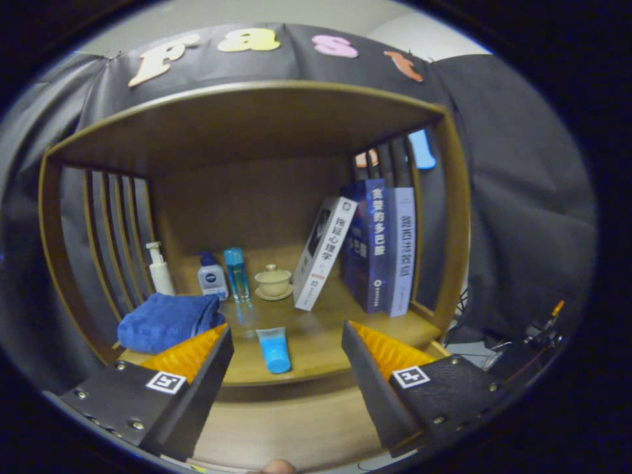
**Question:** Is the point at (303, 313) farther from the camera than the point at (309, 103)? Yes or no?
**Answer:** Yes

**Question:** Can you tell me which is farther away, the saucer or the point at (441, 338)? Answer in a sentence.
**Answer:** The saucer lies farther out.

**Question:** What is the depth value of the wooden cabinet at (256, 125), in mm? Answer in a sentence.
**Answer:** That's 259 mm.

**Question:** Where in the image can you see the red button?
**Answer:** I don't see any red button in this image.

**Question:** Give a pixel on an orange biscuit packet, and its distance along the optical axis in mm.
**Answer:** No orange biscuit packet in view, so I can't say.

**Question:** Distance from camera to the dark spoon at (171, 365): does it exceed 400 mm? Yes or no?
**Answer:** I can't spot any dark spoon.

**Question:** How far off is the point at (234, 368) from whoever took this picture, in mm? Tell me briefly.
**Answer:** About 229 mm from the camera.

**Question:** depth of the folded blue towel
Measure in mm. Answer in a sentence.
**Answer:** That's 248 mm.

